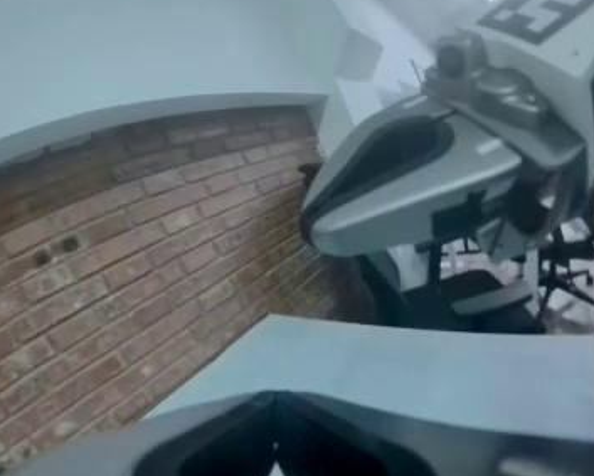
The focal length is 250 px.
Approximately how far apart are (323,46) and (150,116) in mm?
807

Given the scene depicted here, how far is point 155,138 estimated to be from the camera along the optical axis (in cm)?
63.8

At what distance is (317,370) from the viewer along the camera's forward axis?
1.555ft

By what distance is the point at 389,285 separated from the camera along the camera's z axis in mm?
751

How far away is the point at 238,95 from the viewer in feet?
2.348

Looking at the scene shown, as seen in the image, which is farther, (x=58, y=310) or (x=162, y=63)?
(x=162, y=63)

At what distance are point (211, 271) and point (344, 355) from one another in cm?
43.4

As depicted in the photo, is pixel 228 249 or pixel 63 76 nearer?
pixel 63 76

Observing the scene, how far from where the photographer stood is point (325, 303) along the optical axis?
1050 mm

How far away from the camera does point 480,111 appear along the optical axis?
111 millimetres

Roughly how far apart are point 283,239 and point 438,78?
2.675ft

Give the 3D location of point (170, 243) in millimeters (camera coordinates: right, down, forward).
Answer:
(-337, 9, 630)

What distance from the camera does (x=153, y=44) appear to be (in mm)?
521

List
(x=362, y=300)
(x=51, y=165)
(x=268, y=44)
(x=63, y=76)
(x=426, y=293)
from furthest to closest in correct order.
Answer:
(x=362, y=300)
(x=426, y=293)
(x=268, y=44)
(x=51, y=165)
(x=63, y=76)

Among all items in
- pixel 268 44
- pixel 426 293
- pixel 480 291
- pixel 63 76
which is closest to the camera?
pixel 63 76

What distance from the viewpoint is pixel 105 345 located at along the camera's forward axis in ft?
1.512

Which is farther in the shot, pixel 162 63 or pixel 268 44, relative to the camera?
pixel 268 44

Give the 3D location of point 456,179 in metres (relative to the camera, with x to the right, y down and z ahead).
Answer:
(0.066, -0.025, 0.099)

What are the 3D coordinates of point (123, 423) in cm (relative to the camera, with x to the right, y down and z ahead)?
(-42.0, 45.3, 43.9)

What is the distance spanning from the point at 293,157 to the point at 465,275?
95.0 cm

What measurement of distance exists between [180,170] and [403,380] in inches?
29.13

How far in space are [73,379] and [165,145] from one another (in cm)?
66.0

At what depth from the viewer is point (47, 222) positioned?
417 millimetres
